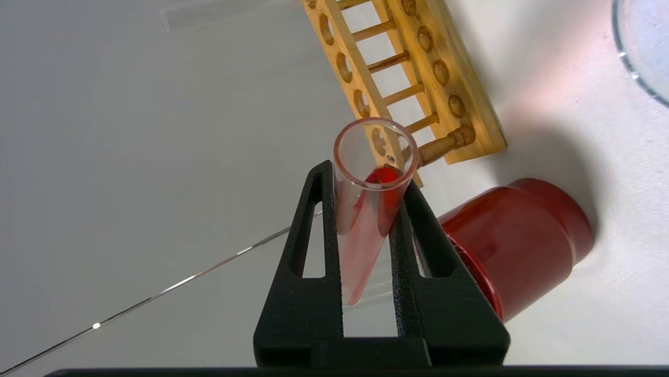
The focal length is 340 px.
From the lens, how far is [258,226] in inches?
16.49

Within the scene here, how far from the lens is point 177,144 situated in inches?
15.78

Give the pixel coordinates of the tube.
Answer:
(366, 225)

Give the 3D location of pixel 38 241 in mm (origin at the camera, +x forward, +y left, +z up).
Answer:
(365, 319, -61)

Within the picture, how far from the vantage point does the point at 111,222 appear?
1.251 ft

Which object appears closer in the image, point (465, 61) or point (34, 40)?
point (465, 61)

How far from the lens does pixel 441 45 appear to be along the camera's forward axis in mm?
249

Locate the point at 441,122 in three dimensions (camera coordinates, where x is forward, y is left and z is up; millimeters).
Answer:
(288, -95, 54)

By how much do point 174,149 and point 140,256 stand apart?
0.426 ft

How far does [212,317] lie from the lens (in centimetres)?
40.2

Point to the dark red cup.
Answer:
[522,235]

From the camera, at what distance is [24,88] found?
0.365m

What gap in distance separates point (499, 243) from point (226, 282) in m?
0.318

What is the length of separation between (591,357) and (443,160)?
204mm

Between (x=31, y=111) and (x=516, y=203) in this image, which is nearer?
(x=516, y=203)

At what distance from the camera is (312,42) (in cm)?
44.7

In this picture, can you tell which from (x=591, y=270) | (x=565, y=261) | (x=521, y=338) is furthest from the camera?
(x=521, y=338)

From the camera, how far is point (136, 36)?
39.5 centimetres

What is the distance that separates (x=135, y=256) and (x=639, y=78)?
446 millimetres
